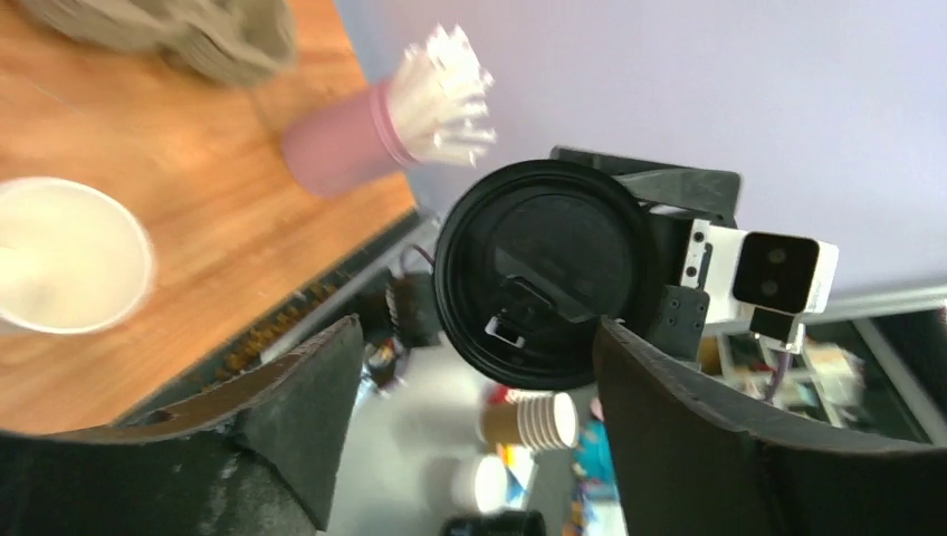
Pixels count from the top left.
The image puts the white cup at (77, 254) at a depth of 28.4 centimeters.
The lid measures 9.0 centimeters across.
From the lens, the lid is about 20.0 centimeters away.
